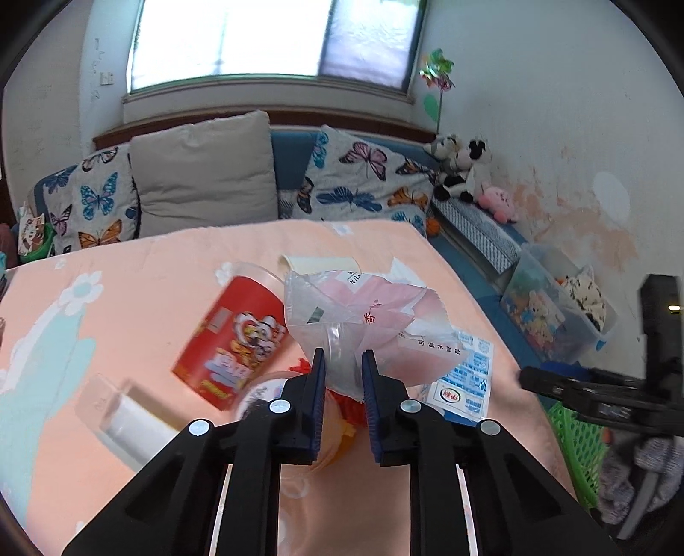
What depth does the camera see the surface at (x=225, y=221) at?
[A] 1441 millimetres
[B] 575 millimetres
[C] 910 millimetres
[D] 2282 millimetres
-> C
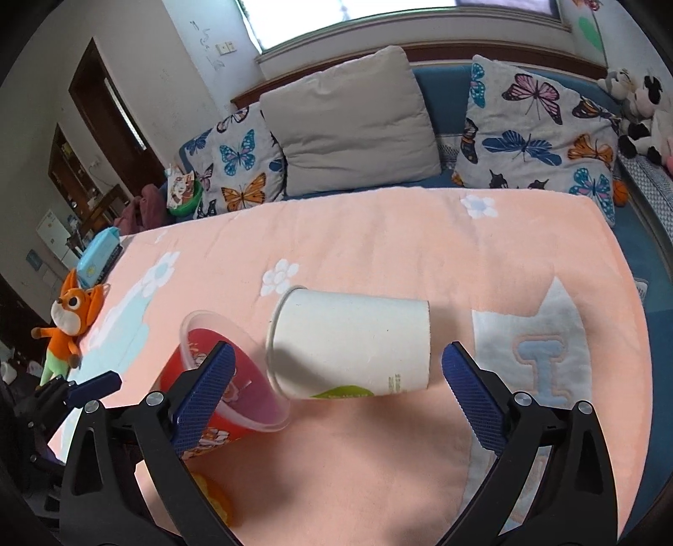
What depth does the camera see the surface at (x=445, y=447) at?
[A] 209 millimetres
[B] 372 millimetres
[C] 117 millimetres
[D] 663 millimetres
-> C
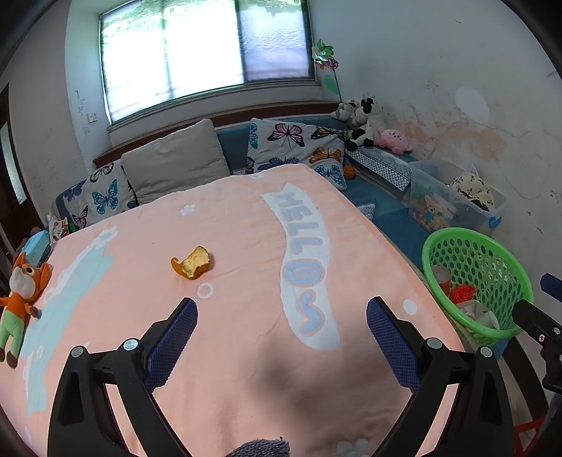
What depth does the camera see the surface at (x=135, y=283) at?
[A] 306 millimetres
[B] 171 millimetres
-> A
